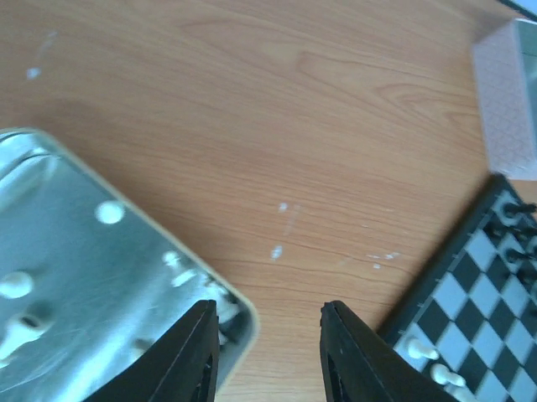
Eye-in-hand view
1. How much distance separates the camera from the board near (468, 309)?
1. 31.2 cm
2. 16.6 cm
1
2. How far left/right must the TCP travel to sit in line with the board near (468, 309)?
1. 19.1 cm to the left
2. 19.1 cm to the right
2
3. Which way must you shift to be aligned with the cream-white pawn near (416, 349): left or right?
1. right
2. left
1
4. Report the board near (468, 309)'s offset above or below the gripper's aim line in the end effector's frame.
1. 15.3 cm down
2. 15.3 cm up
1
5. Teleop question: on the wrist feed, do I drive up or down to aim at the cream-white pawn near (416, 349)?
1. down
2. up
1
